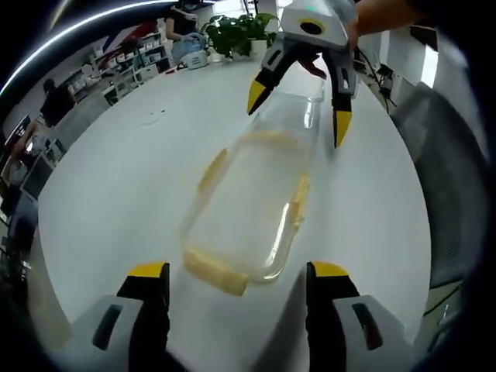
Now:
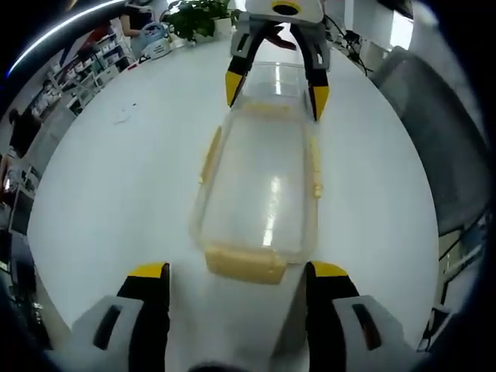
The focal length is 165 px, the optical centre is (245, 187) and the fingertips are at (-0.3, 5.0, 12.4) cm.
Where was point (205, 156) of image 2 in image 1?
[204, 171]
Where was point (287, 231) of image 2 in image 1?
[263, 252]
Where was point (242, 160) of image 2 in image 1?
[242, 182]
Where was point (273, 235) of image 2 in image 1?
[250, 253]
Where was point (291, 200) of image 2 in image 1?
[274, 226]
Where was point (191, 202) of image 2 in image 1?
[184, 211]
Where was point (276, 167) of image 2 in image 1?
[270, 195]
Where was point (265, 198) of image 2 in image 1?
[252, 221]
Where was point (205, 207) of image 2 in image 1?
[196, 218]
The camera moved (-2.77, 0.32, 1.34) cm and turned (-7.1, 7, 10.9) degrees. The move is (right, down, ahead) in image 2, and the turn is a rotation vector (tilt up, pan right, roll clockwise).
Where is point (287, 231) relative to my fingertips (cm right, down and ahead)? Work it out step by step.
Match in image 1: (263, 252)
Lens distortion: small
With the camera's turn undone = (263, 252) rotated by (7.1, -7, -10.9) degrees = (252, 227)
Shift in x = 252 - 287 = -35 px
Pixels from centre = 252 - 245 = 7 px
Depth = (focal length * move right - pixels from centre * move ahead) / shift = (165 * (-2.77) - 7 * 1.34) / (-35) = (-457.05 - 9.38) / (-35) = -466.43 / (-35) = 13.3 cm
Right of the camera ~ 3.6 cm
Down from the camera ~ 3.7 cm
Offset = (right, down, depth) - fingertips = (3.6, 3.7, 13.3) - (-0.3, 5.0, 12.4) = (3.9, -1.3, 0.9) cm
Is that point where the fingertips would close? maybe
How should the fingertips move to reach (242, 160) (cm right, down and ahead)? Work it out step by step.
Match in image 1: (242, 182)
Lens distortion: small
With the camera's turn undone = (242, 182) rotated by (7.1, -7, -10.9) degrees = (219, 164)
Shift in x = 219 - 242 = -23 px
Pixels from centre = 219 - 245 = -26 px
Depth = (focal length * move right - pixels from centre * move ahead) / shift = (165 * (-2.77) - (-26) * 1.34) / (-23) = (-457.05 - (-34.84)) / (-23) = -422.21 / (-23) = 18.4 cm
Right of the camera = (x - centre x) * depth / focal length = (242 - 245) * 18.4 / 165 = -0.3 cm
Down from the camera = (y - centre y) * depth / focal length = (160 - 187) * 18.4 / 165 = -3.0 cm
Offset = (right, down, depth) - fingertips = (-0.3, -3.0, 18.4) - (-0.3, 5.0, 12.4) = (0.0, -8.0, 6.0) cm
Is that point where the fingertips would close? no
